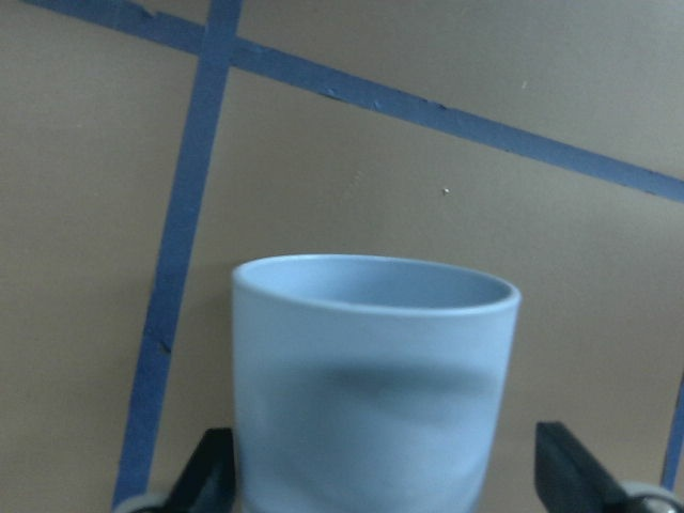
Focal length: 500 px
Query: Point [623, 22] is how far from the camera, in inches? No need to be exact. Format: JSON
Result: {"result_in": 8}
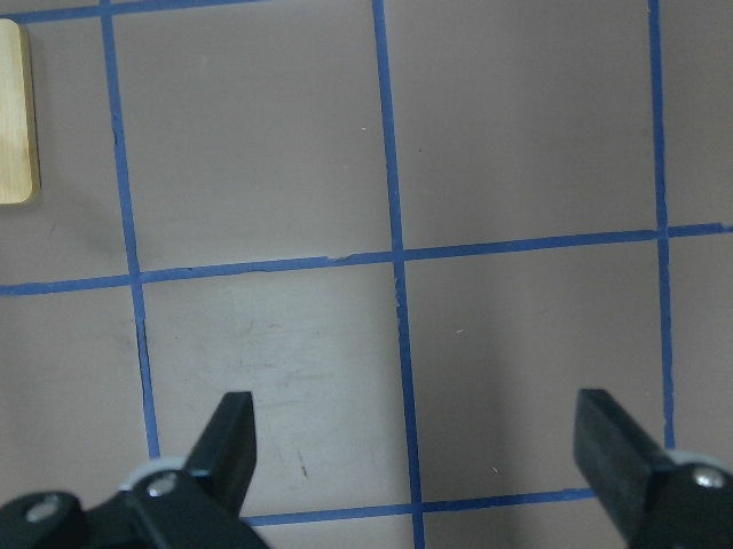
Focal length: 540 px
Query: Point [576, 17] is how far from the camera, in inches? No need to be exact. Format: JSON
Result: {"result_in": 18}
